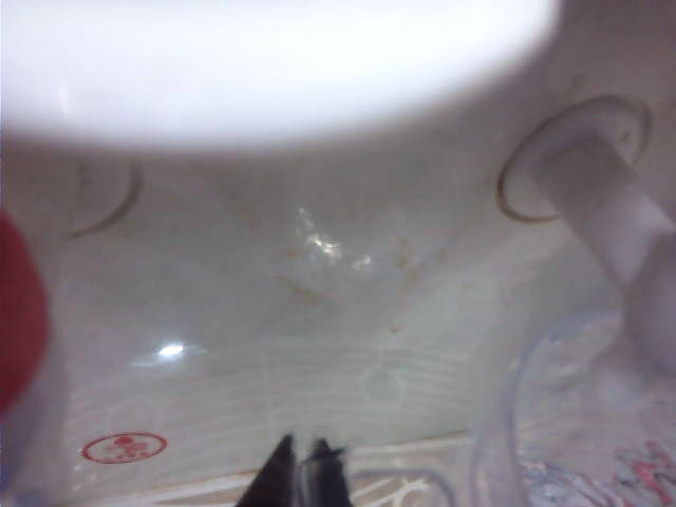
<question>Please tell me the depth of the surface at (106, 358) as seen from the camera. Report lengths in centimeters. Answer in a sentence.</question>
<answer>The surface at (106, 358) is at a depth of 11.6 cm.</answer>
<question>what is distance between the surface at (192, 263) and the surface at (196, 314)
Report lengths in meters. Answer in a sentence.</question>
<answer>The 3D distance between the surface at (192, 263) and the surface at (196, 314) comes to 0.018 m.</answer>
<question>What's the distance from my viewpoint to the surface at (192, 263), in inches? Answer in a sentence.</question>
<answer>The surface at (192, 263) appears at a camera distance of 3.9 in.</answer>
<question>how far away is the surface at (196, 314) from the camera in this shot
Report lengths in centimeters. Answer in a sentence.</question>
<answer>The surface at (196, 314) sits 11.1 cm from the camera.</answer>
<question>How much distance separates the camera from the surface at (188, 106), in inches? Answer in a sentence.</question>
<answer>Looking through the camera, the surface at (188, 106) is about 2.9 in away.</answer>
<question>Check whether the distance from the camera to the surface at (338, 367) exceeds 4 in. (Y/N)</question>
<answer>Y.</answer>
